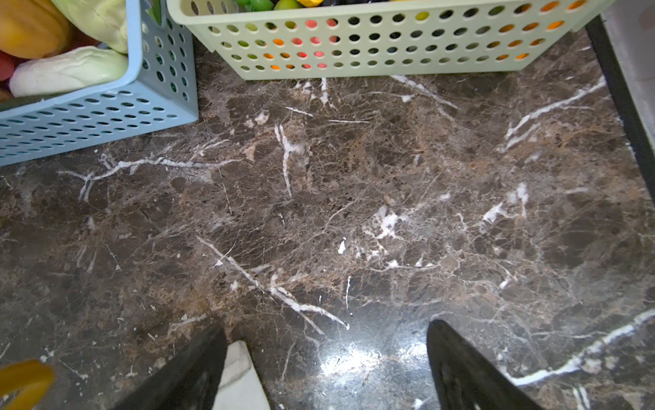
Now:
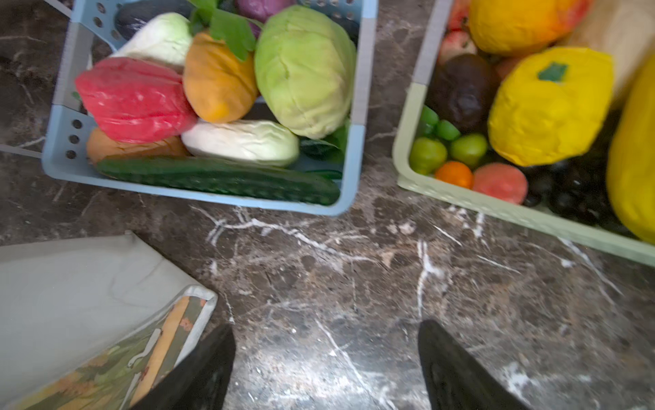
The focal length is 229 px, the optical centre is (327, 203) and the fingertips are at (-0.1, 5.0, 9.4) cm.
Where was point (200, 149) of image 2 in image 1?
[26, 93]
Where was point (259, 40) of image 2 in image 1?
out of view
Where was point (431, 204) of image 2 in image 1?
[278, 88]
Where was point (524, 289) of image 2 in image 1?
[376, 135]
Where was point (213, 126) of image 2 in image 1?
[30, 64]
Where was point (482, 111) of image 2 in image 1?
out of view
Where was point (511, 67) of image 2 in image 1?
out of view
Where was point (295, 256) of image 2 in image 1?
[165, 182]
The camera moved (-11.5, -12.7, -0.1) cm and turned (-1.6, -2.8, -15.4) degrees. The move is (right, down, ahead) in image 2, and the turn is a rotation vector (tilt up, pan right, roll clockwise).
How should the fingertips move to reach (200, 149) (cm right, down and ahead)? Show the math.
Same point in image 1: (26, 93)
Lens distortion: small
Corrected for the turn = (26, 93) rotated by (1.6, 2.8, 15.4) degrees = (88, 20)
Disparity in y = 20 − 149 = -129 px
Pixels from centre = 20 − 203 = -183 px
Depth = (focal length × move down − pixels from centre × move ahead) / disparity = (229 × (-12.7) − (-183) × (-0.1)) / (-129) = (-2908.3 − 18.3) / (-129) = -2926.6 / (-129) = 22.7 cm
Right of the camera ≈ -12.6 cm
Down from the camera ≈ -5.0 cm
Offset = (right, down, depth) − fingertips = (-12.6, -5.0, 22.7) − (-0.1, 5.0, 9.4) = (-12.5, -10.0, 13.3) cm
Would the fingertips close on that exact spot? no
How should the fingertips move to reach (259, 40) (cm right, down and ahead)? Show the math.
Same point in image 1: out of view, so can't triangulate
Estimated depth ≈ 18.4 cm
Right of the camera ≈ -5.5 cm
Down from the camera ≈ -12.3 cm
Offset = (right, down, depth) − fingertips = (-5.5, -12.3, 18.4) − (-0.1, 5.0, 9.4) = (-5.4, -17.3, 9.0) cm
Would the fingertips close on that exact spot? no
